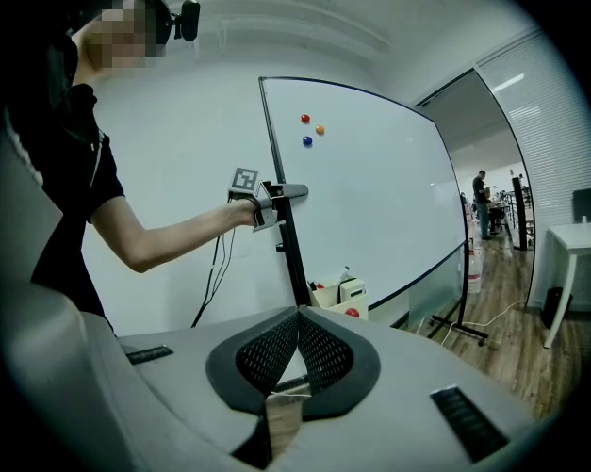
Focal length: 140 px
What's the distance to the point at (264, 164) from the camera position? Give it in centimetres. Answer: 76.8
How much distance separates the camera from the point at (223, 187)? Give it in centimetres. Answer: 70.8
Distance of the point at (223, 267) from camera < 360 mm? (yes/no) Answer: No
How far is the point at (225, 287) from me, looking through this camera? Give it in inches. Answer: 27.7
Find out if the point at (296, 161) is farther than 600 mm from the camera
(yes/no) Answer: No
